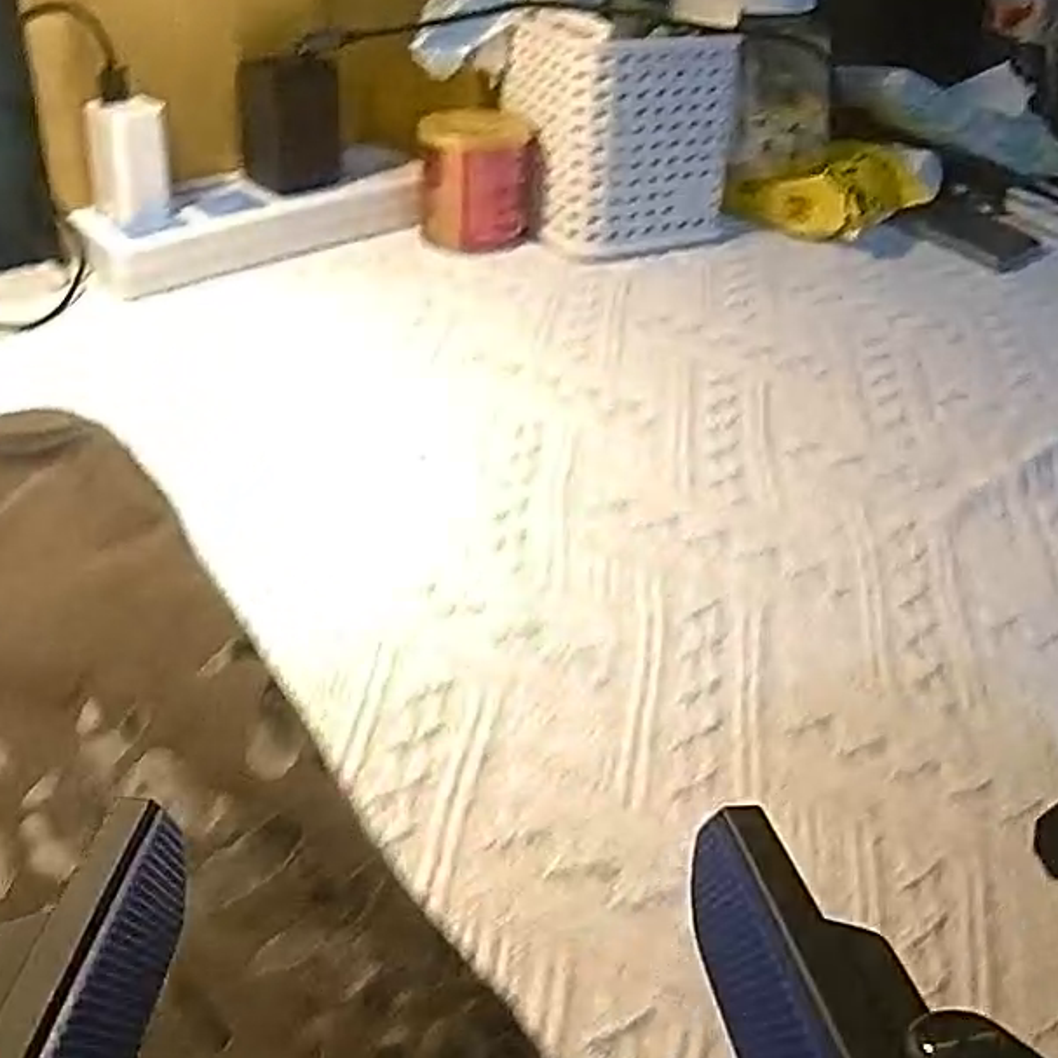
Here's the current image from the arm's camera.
With the power strip as the goal, is the required motion of the white basket at (631, 136) to the left or to the right in the image?
left
Would a person carrying the white textured cover at (797, 590) over to the white basket at (631, 136) have to move it toward the right or the left side of the photo?
left
To bring the red tin at (474, 180) to the white textured cover at (797, 590), is the motion to the right or to the left in the image?
right
Is the 130 mm opening of the gripper wide enough for the red tin at (474, 180)? Yes or no?
Yes.
